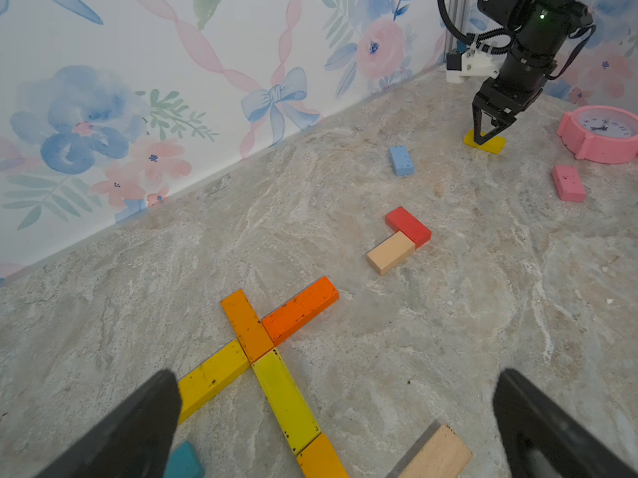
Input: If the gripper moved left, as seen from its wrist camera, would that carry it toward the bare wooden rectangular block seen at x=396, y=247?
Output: no
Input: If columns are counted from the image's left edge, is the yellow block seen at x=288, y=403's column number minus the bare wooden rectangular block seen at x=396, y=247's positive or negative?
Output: negative
